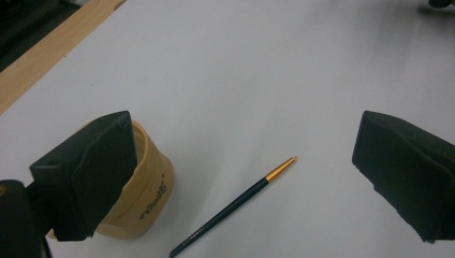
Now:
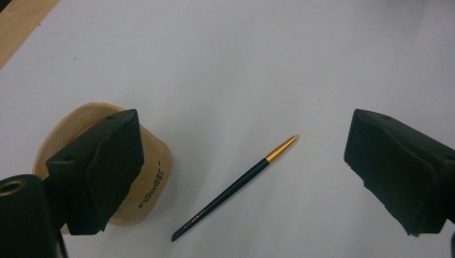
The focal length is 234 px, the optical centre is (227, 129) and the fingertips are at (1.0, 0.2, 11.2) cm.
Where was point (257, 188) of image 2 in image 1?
[257, 206]
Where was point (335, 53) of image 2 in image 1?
[331, 84]
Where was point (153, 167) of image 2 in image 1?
[157, 178]
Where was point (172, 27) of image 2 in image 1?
[183, 60]
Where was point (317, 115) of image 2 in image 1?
[315, 139]
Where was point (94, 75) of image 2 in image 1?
[108, 99]
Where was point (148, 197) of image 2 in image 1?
[150, 208]
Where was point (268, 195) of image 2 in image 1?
[268, 213]
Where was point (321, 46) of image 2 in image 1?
[318, 78]
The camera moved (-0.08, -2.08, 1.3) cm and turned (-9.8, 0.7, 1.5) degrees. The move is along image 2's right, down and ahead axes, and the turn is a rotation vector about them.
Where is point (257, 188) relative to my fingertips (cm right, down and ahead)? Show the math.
In image 1: (257, 206)
Lens distortion: small
With the camera's turn undone = (257, 206) rotated by (9.8, -0.7, -1.5) degrees = (254, 163)
Parallax in y = 163 - 188 = -25 px
Pixels from centre = 163 - 129 = 34 px
Depth = (focal length * move down - pixels from centre * move ahead) / parallax = (234 * (-2.08) - 34 * 1.3) / (-25) = (-486.72 - 44.2) / (-25) = -530.92 / (-25) = 21.2 cm
Right of the camera = (x - centre x) * depth / focal length = (257 - 227) * 21.2 / 234 = 2.7 cm
Down from the camera = (y - centre y) * depth / focal length = (188 - 129) * 21.2 / 234 = 5.3 cm
From the fingertips = (right, down, depth) - fingertips = (2.7, 5.3, 21.2) - (1.0, 0.2, 11.2) = (1.7, 5.1, 10.0) cm
Between the fingers? no
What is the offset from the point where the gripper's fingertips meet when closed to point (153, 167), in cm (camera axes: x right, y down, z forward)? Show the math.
In image 1: (157, 178)
Lens distortion: small
With the camera's turn undone = (157, 178) rotated by (9.8, -0.7, -1.5) degrees = (156, 139)
Parallax in y = 139 - 167 = -28 px
Pixels from centre = 139 - 129 = 10 px
Depth = (focal length * move down - pixels from centre * move ahead) / parallax = (234 * (-2.08) - 10 * 1.3) / (-28) = (-486.72 - 13) / (-28) = -499.72 / (-28) = 17.8 cm
Right of the camera = (x - centre x) * depth / focal length = (153 - 227) * 17.8 / 234 = -5.6 cm
Down from the camera = (y - centre y) * depth / focal length = (167 - 129) * 17.8 / 234 = 2.9 cm
From the fingertips = (right, down, depth) - fingertips = (-5.6, 2.9, 17.8) - (1.0, 0.2, 11.2) = (-6.6, 2.7, 6.6) cm
Between the fingers? no
